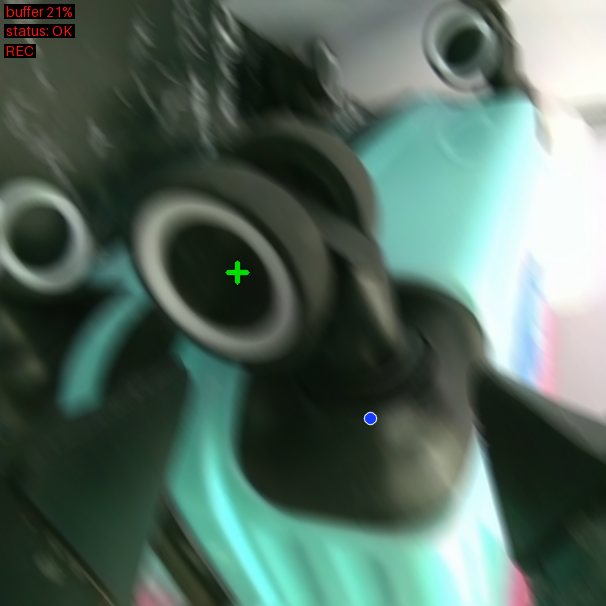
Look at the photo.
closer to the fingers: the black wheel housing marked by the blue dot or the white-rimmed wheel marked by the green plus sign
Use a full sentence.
For the black wheel housing marked by the blue dot versus the white-rimmed wheel marked by the green plus sign, the item nearer the tool tip is the black wheel housing.
